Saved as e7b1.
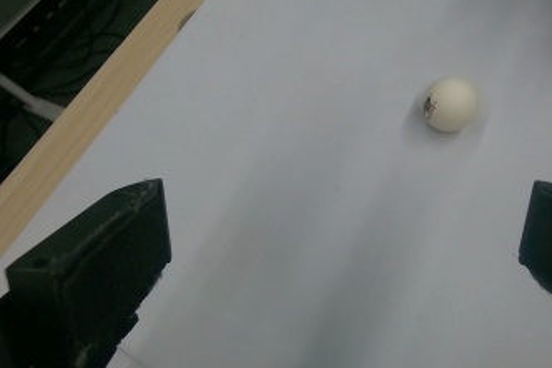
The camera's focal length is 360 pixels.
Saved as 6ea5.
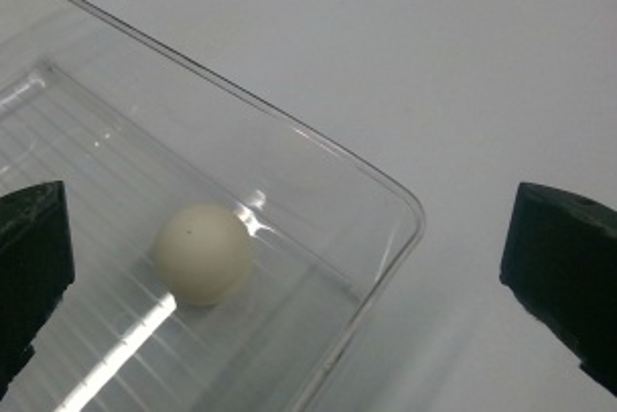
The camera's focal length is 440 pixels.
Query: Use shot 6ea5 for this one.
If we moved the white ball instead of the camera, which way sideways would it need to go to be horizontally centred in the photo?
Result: right
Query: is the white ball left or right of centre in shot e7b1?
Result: right
